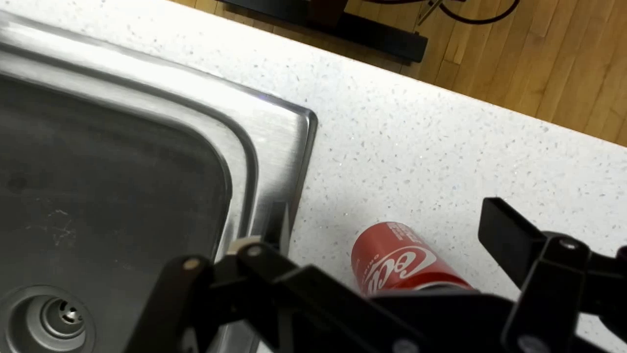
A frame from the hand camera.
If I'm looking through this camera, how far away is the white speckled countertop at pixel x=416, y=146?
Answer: around 26.6 centimetres
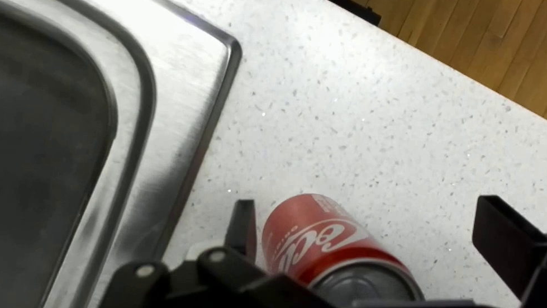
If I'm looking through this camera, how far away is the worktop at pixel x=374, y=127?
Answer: around 24.8 centimetres
